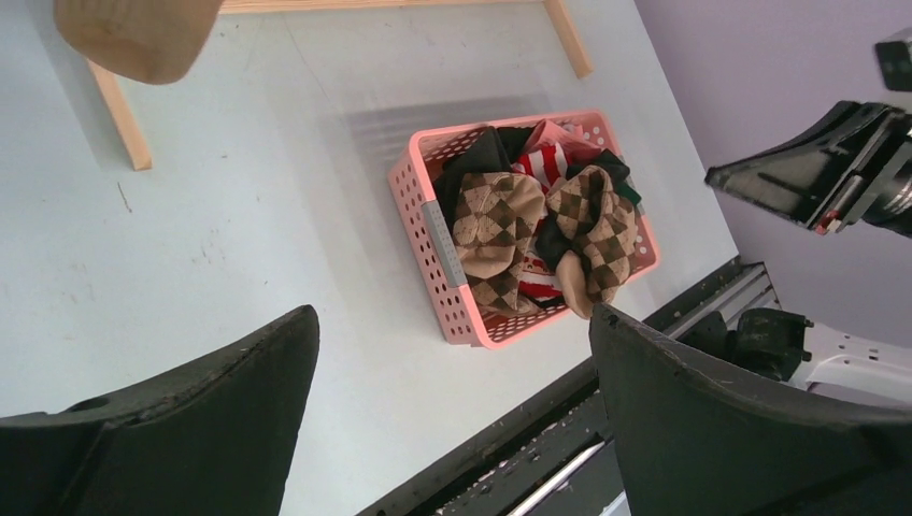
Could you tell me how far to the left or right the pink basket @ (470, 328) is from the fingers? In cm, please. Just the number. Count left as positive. -1.3
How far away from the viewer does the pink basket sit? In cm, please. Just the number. 42.0
